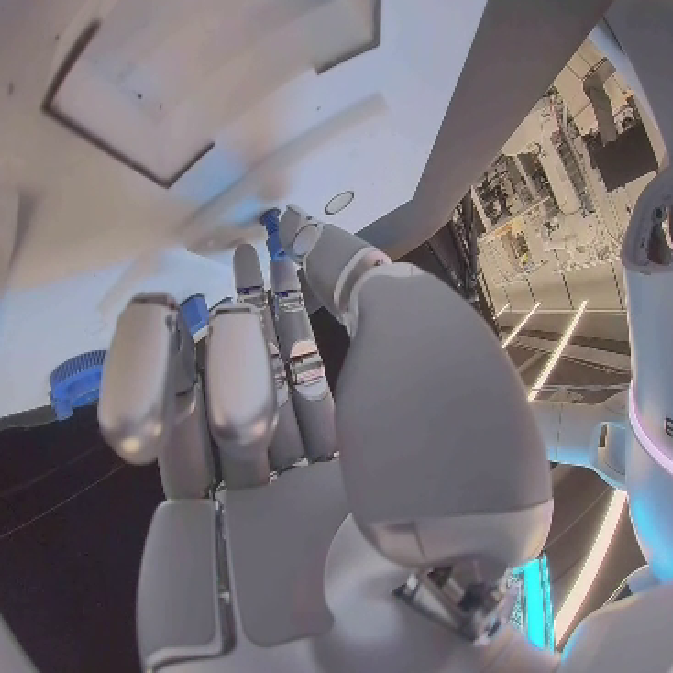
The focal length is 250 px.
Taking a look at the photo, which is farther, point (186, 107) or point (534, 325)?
point (534, 325)

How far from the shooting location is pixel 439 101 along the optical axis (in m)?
0.11

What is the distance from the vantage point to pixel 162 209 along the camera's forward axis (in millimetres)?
82

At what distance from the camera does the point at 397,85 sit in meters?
0.09

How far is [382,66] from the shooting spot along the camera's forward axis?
0.240 ft

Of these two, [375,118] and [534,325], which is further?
[534,325]

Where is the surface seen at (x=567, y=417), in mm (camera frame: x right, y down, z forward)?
(419, 129, 324)

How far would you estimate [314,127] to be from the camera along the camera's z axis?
0.09m

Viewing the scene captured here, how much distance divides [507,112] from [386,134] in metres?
0.15

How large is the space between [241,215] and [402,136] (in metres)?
0.10

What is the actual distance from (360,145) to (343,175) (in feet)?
0.07

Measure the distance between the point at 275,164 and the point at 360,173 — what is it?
6.8 centimetres

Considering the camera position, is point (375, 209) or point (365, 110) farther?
point (375, 209)

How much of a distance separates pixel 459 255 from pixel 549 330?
382.8 centimetres

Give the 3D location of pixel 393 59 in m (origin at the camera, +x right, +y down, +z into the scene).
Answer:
(0.021, -0.087, 0.071)

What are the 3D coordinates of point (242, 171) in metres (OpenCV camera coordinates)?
(-0.040, -0.054, 0.089)

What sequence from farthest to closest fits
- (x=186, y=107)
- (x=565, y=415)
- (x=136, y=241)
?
(x=565, y=415), (x=136, y=241), (x=186, y=107)

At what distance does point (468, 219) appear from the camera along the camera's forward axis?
581 mm

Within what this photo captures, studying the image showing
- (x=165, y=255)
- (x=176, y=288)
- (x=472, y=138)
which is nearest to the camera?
(x=165, y=255)

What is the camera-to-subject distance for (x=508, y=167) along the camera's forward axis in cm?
246.6

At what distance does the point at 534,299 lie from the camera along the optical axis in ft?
10.94

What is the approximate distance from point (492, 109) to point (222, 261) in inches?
8.92

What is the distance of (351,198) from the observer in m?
0.16
